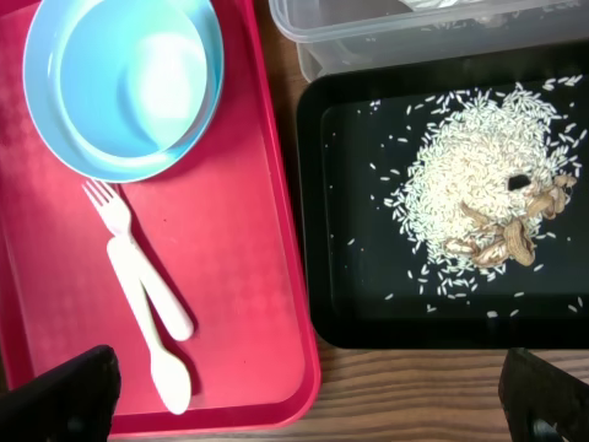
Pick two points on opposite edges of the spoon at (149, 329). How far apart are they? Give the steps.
Real size ~ 15.7 cm
Endpoints: (110, 240), (185, 410)
Size in pixels = sqrt((185 - 110)**2 + (410 - 240)**2) = 186 px
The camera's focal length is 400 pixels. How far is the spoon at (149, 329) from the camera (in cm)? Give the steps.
Depth = focal length * real size / size in pixels = 400 * 15.7 / 186 = 33.8 cm
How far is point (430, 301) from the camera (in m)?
0.29
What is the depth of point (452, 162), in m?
0.28
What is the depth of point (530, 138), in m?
0.27
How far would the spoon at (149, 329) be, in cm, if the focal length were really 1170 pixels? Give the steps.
Depth = focal length * real size / size in pixels = 1170 * 15.7 / 186 = 98.8 cm
